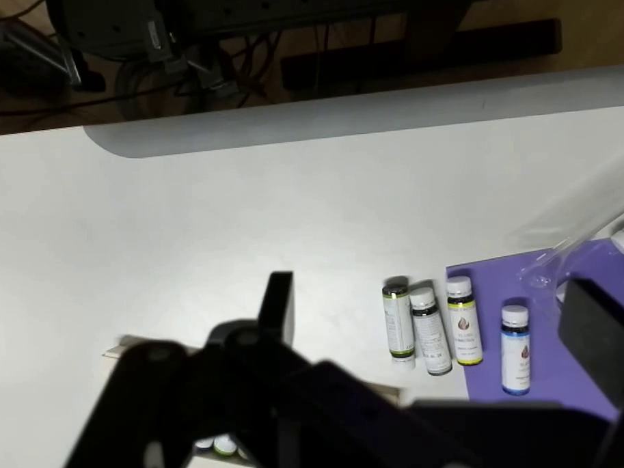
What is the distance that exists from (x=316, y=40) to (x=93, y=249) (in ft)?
2.56

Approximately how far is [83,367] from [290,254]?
0.824 feet

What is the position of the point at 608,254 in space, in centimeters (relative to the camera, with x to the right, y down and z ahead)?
(26.2, 1.8, 43.0)

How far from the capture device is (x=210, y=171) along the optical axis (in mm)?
473

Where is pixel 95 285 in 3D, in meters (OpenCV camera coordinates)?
(-0.215, 0.052, 0.510)

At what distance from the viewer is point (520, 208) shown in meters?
0.44

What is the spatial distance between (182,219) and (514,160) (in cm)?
30.9

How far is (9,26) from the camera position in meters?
1.17

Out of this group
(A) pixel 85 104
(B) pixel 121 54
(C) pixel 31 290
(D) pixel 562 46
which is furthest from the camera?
(A) pixel 85 104

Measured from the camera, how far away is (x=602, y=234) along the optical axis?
42.7 centimetres

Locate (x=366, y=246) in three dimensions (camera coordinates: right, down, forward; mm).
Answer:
(51, 11, 463)

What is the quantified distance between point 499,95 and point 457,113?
0.04m

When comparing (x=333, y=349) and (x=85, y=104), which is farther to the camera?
(x=85, y=104)

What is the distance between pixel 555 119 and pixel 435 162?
107mm

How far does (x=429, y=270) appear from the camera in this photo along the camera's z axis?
45.8 centimetres

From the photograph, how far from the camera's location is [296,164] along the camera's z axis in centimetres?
46.0

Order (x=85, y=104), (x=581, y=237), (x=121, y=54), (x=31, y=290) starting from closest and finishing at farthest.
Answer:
(x=581, y=237) < (x=121, y=54) < (x=31, y=290) < (x=85, y=104)

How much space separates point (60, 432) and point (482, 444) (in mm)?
575

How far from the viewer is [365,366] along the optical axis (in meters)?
0.48

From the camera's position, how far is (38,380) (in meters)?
0.54

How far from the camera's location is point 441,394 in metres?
0.48

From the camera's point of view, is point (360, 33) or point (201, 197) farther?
point (360, 33)

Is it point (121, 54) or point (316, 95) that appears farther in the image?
point (316, 95)
